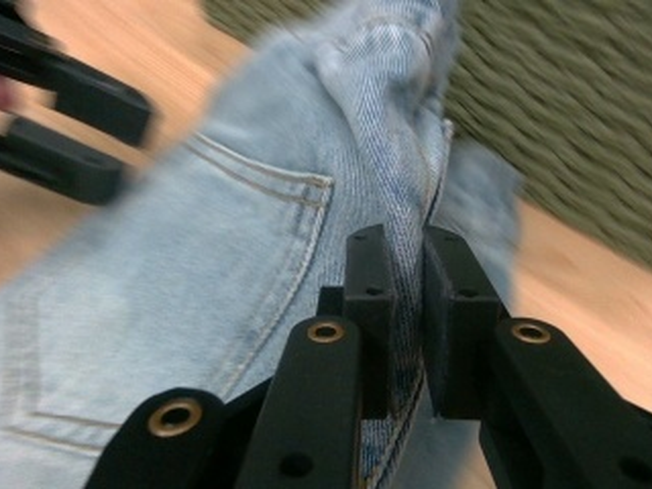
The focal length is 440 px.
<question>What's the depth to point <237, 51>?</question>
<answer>34 centimeters</answer>
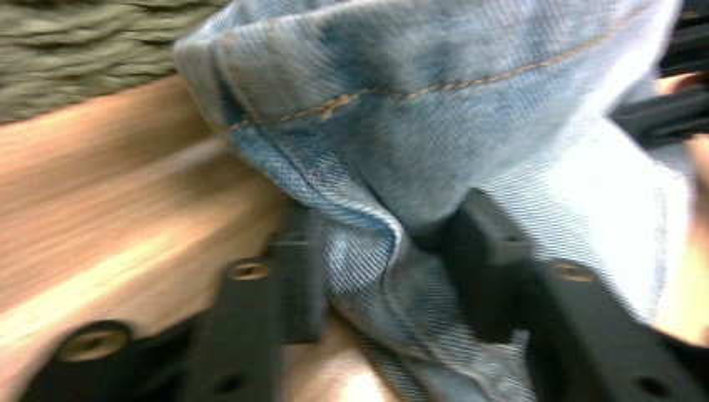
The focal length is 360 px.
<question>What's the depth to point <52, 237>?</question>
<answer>8 centimeters</answer>
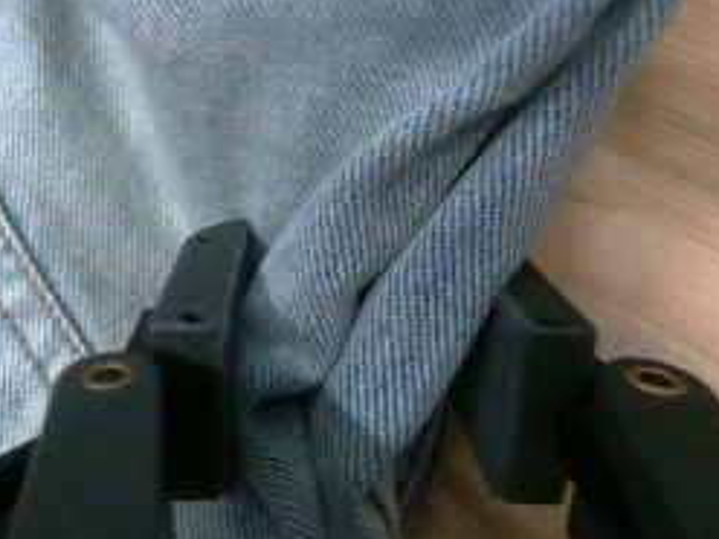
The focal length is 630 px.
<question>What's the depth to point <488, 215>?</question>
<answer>8 centimeters</answer>
